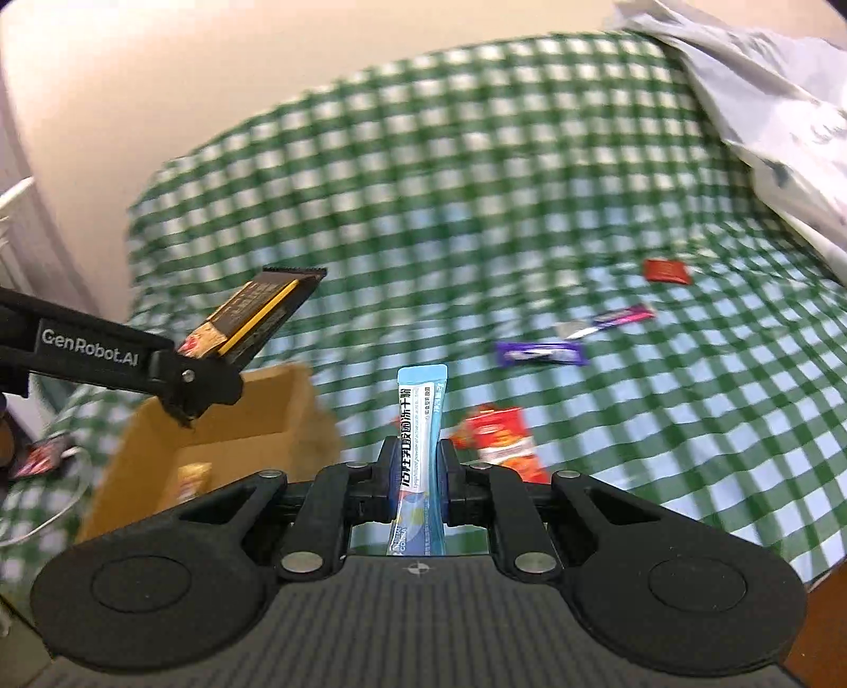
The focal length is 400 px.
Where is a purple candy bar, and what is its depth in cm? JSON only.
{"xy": [510, 352], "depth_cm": 50.9}
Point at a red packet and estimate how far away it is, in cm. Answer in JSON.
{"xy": [504, 440], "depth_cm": 41.9}
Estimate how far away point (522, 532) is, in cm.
6.5
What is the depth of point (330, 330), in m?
0.68
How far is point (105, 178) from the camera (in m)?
0.69
